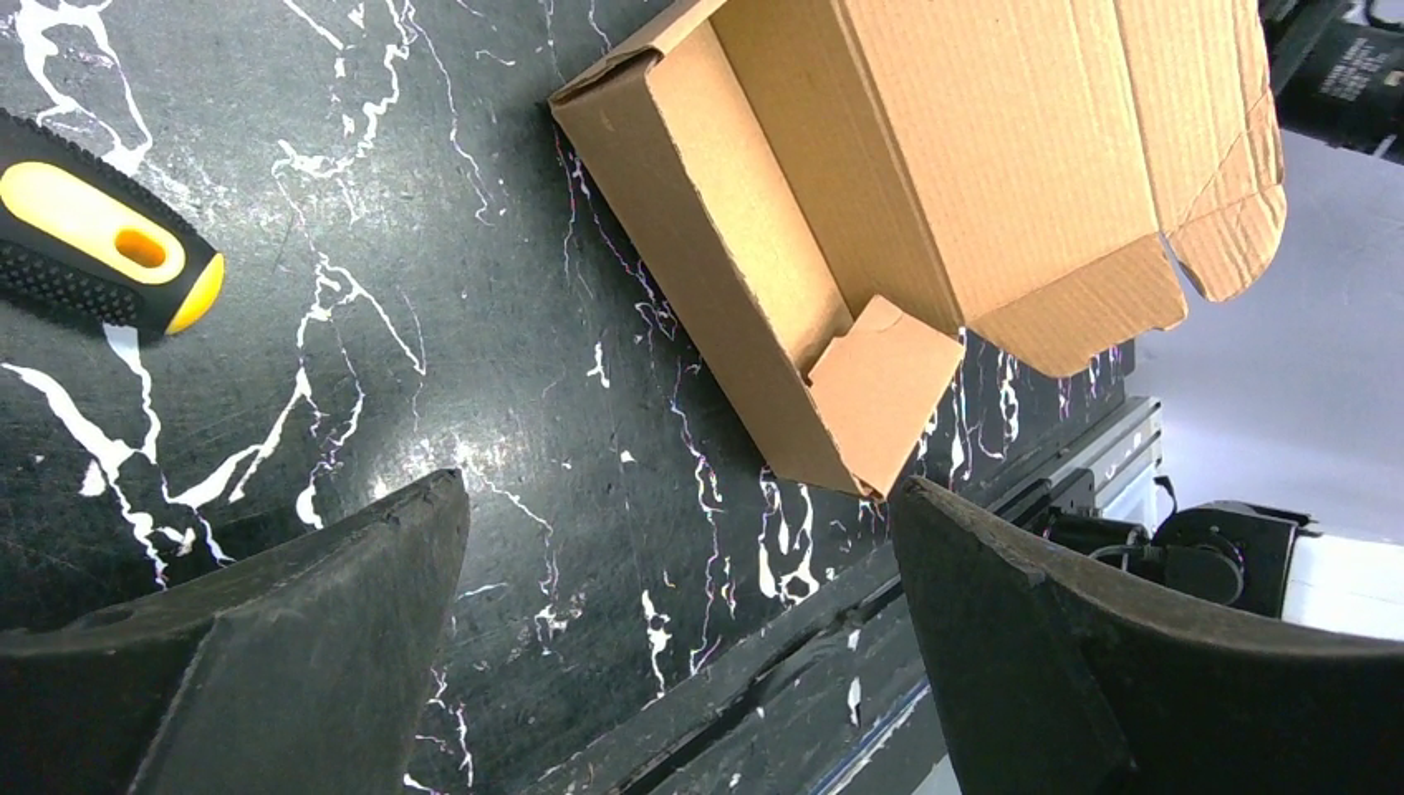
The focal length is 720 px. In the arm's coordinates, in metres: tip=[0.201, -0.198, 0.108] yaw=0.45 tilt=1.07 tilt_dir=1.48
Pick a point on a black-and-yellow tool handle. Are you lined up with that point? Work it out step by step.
Black-and-yellow tool handle: at (105, 255)
Where the gripper would land if it went straight down: (466, 456)
Gap right in the image ≈ -0.088 m
Gap up in the image ≈ 0.046 m
Image right, in the arm's axes = (cos(yaw), sin(yaw)) = (cos(0.45), sin(0.45)) = (0.900, 0.435)
Image up, in the arm's axes = (-sin(yaw), cos(yaw)) = (-0.435, 0.900)
Move = gap right × image right + gap up × image up = -0.088 × (0.900, 0.435) + 0.046 × (-0.435, 0.900) = (-0.099, 0.003) m
Goal = tip + move = (0.201, -0.198) + (-0.099, 0.003) = (0.102, -0.195) m
Length of the move = √((-0.099)² + 0.003²) = 0.099 m
Lined up (within 0.02 m)? 0.099 ≥ 0.02, so no
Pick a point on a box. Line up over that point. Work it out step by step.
Box: at (894, 173)
Where the gripper would land if it went straight down: (466, 456)
Gap right in the image ≈ 0.159 m
Gap up in the image ≈ 0.109 m
Image right, in the arm's axes = (cos(yaw), sin(yaw)) = (cos(0.45), sin(0.45)) = (0.900, 0.435)
Image up, in the arm's axes = (-sin(yaw), cos(yaw)) = (-0.435, 0.900)
Move = gap right × image right + gap up × image up = 0.159 × (0.900, 0.435) + 0.109 × (-0.435, 0.900) = (0.096, 0.167) m
Goal = tip + move = (0.201, -0.198) + (0.096, 0.167) = (0.297, -0.031) m
Length of the move = √(0.096² + 0.167²) = 0.193 m
Lined up already (within 0.02 m)? 0.193 ≥ 0.02, so no
